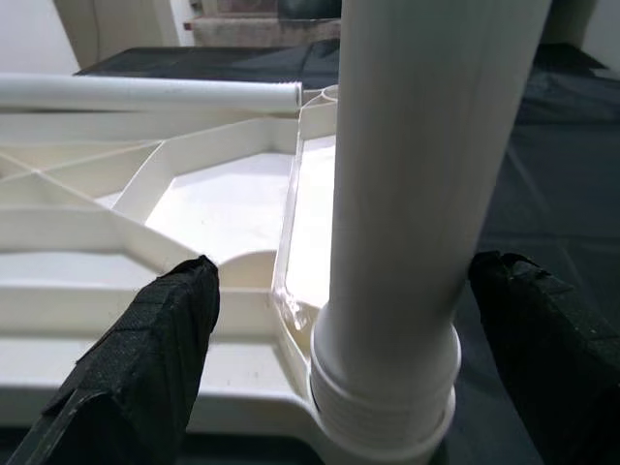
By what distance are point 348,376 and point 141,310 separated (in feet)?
0.195

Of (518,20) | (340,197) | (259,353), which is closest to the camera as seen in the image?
(518,20)

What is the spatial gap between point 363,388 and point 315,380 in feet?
0.058

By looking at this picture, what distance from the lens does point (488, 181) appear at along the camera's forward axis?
81 mm

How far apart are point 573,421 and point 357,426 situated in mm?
60

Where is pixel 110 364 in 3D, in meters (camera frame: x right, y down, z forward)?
(-0.032, 0.022, 0.061)

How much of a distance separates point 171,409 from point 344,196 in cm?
5.3

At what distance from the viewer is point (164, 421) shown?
0.068 m

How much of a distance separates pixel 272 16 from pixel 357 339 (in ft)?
3.357

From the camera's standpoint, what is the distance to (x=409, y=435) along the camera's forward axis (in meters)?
0.110

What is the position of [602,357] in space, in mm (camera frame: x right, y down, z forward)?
(46, 21, 62)

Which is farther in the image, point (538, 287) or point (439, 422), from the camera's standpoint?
point (439, 422)

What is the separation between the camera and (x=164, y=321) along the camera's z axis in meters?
0.072

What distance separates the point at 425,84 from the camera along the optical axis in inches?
2.59

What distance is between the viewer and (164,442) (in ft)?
0.225

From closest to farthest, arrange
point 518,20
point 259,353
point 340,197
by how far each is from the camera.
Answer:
point 518,20 < point 340,197 < point 259,353

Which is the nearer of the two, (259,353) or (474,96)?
(474,96)

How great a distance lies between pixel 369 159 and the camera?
0.076 m

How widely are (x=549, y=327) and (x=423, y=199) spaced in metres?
0.033

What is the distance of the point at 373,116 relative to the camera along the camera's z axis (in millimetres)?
72

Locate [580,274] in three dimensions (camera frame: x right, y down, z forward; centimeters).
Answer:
(15.4, 2.7, 22.2)

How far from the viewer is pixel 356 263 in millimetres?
90
